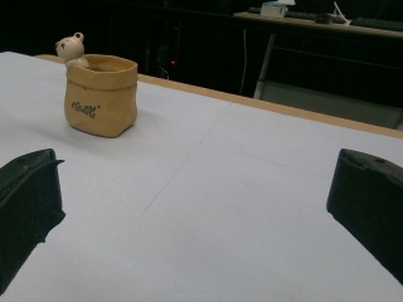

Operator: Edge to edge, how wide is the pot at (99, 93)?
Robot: Approximately 3.0 inches.
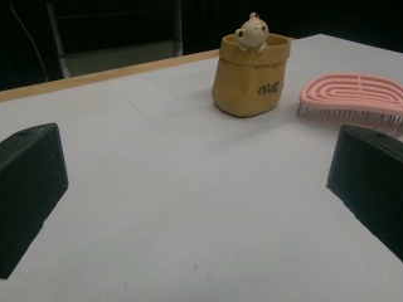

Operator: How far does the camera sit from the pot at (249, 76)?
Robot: The camera is 11.2 inches from the pot at (249, 76).
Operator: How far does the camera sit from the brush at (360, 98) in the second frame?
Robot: Maybe 11.1 inches.
